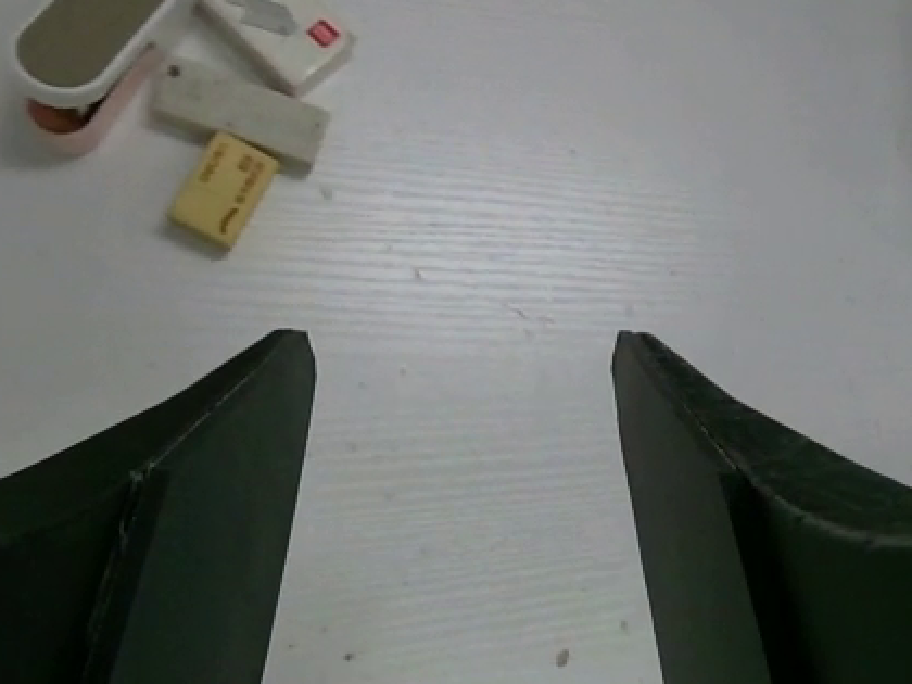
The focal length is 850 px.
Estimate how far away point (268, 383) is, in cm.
12.1
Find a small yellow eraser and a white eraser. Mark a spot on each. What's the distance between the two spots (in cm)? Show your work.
Small yellow eraser: at (235, 172), depth ≈ 26.9 cm
White eraser: at (268, 14), depth ≈ 28.2 cm
Offset across the image ≈ 5.4 cm
Depth offset = 28.2 − 26.9 = 1.3 cm
Total distance = √(offset across the image² + depth offset²) = √(5.4² + 1.3²) = 5.6 cm
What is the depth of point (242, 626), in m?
0.11
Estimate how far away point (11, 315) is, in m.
0.25
